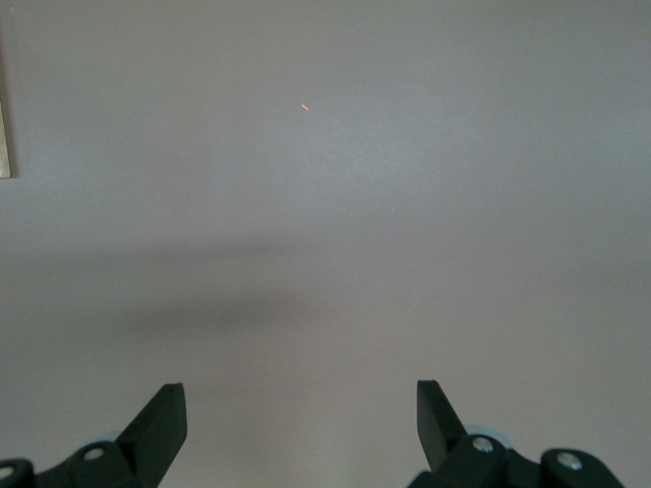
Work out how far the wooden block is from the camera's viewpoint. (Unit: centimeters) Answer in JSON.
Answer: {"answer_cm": 53.1}
